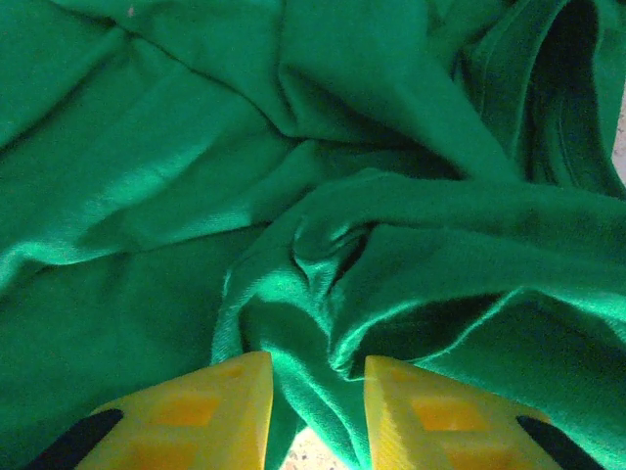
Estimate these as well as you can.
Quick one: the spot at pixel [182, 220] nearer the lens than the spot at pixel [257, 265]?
no

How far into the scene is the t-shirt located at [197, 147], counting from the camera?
5.3 inches

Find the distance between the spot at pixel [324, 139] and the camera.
6.0 inches

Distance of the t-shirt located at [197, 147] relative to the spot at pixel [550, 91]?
6.2 inches

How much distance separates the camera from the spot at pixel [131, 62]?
5.6 inches

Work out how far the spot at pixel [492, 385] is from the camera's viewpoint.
3.6 inches

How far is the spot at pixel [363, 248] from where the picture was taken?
3.5 inches

